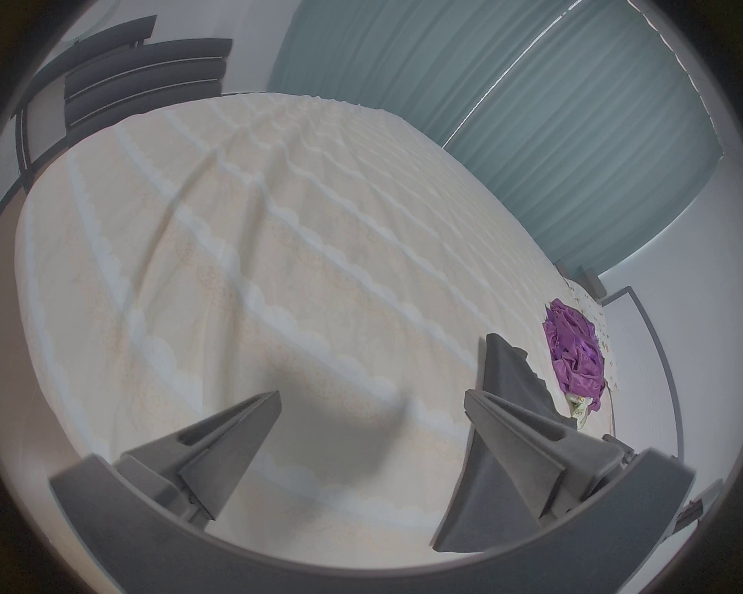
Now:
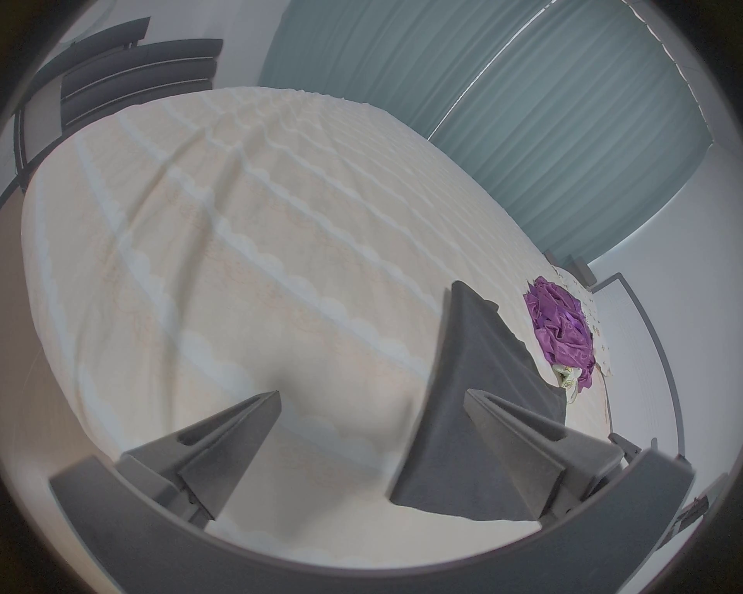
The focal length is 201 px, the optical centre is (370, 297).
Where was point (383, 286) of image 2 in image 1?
[427, 351]
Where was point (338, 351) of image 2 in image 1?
[391, 433]
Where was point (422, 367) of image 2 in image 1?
[461, 432]
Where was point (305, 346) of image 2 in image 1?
[361, 435]
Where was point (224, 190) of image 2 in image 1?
[248, 242]
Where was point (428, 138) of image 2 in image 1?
[443, 146]
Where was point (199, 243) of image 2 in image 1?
[229, 323]
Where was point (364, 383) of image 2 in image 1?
[415, 459]
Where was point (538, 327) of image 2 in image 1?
[555, 358]
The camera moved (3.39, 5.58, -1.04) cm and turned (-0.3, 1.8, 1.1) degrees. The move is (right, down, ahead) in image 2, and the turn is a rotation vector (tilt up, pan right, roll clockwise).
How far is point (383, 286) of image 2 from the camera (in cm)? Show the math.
Same point in image 1: (427, 351)
Lens distortion: small
With the camera's turn undone = (427, 351) rotated by (0.3, -1.8, -1.1) degrees = (421, 348)
Parallax in y = 348 - 286 = 62 px
Pixels from centre = 348 - 297 = 51 px
Depth = (focal length * move down - pixels from centre * move ahead) / parallax = (201 * 5.58 - 51 * (-1.04)) / 62 = (1121.58 - (-53.04)) / 62 = 1174.62 / 62 = 18.9 cm
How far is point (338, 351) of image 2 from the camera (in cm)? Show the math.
Same point in image 1: (391, 433)
Lens distortion: too large to triangulate
Depth ≈ 13.2 cm
